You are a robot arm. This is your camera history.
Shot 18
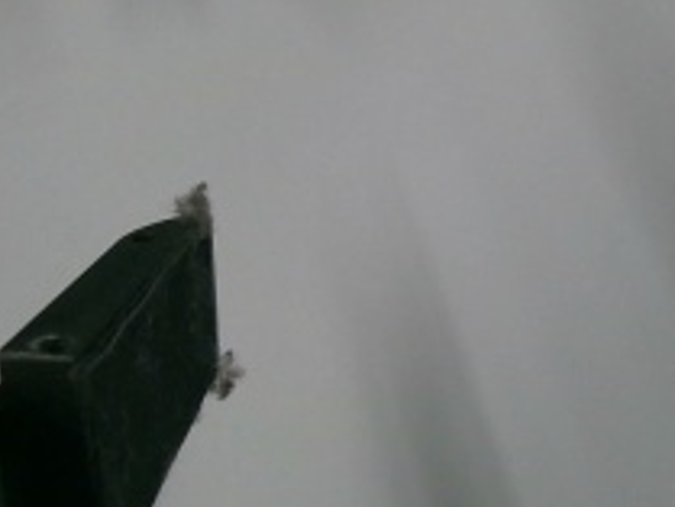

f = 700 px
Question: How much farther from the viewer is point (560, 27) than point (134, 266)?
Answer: 14.3 cm

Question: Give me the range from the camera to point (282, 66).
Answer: 24.7 cm

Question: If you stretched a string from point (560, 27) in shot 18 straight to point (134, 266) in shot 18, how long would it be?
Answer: 19.1 cm

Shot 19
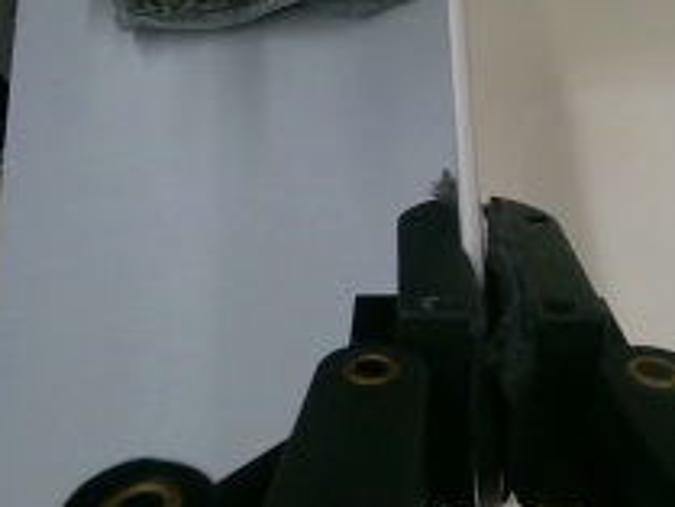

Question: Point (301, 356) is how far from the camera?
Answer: 23.6 cm

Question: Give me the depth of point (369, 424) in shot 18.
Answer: 18.8 cm

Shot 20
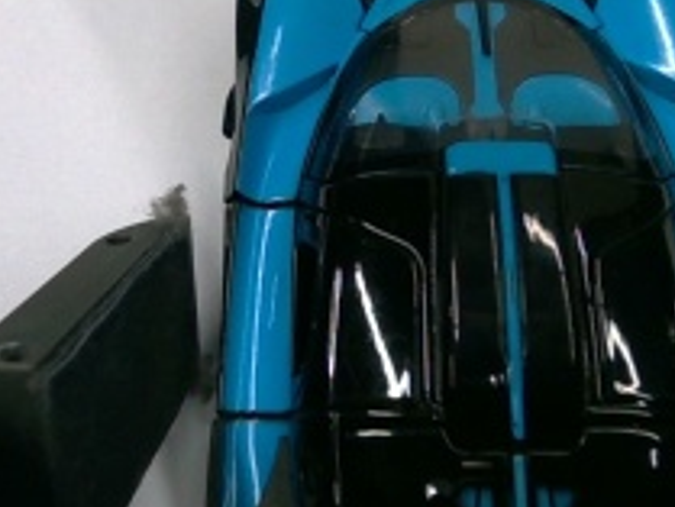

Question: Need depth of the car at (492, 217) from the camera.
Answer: 7.3 cm

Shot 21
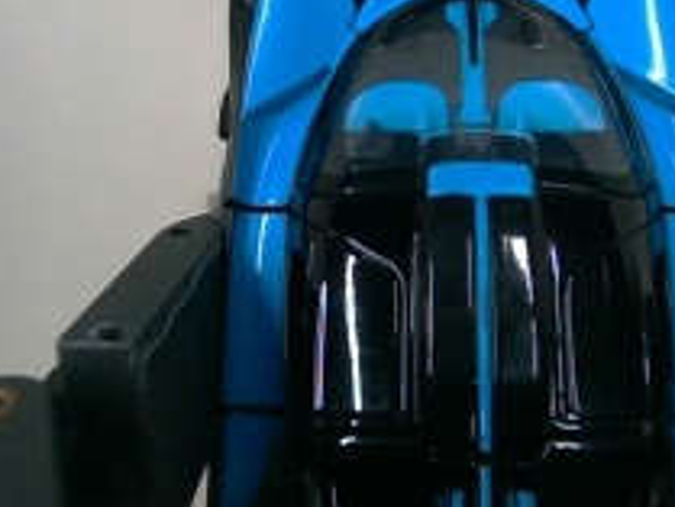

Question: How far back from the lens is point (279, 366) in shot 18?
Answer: 20.0 cm

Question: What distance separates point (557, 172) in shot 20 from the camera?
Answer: 7.4 cm

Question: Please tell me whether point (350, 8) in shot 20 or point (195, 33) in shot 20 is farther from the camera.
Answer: point (195, 33) in shot 20

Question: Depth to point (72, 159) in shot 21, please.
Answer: 21.4 cm

